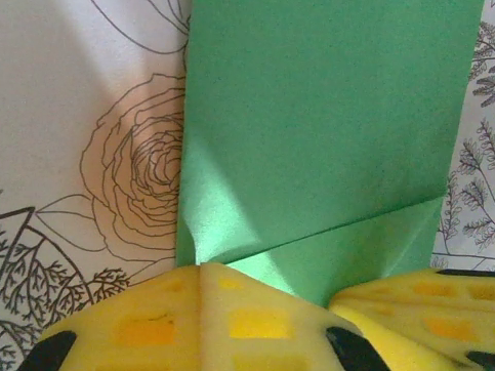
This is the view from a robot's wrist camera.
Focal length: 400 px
How far apart are the fingertips and the green paper at (x=338, y=1)? No need to be exact. Tell me briefly.
Answer: Something like 7cm.
